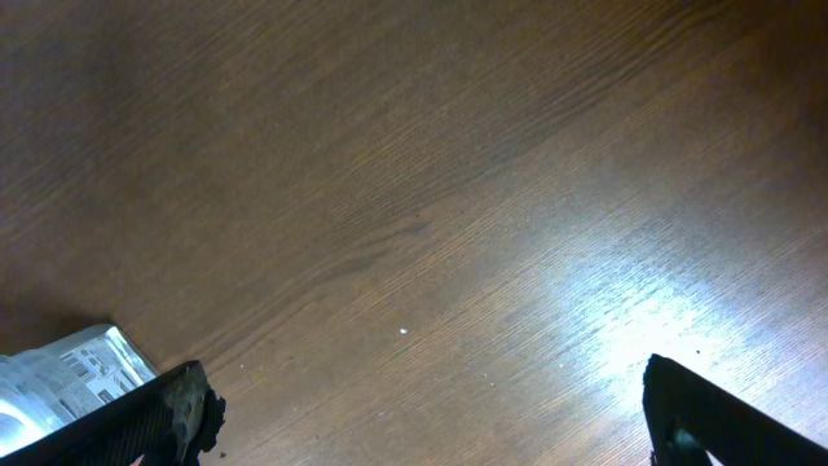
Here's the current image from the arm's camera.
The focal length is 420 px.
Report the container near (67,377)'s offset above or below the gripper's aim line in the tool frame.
4.6 inches down
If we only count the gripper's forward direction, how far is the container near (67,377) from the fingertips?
4.8 inches
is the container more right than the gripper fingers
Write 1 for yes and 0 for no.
0
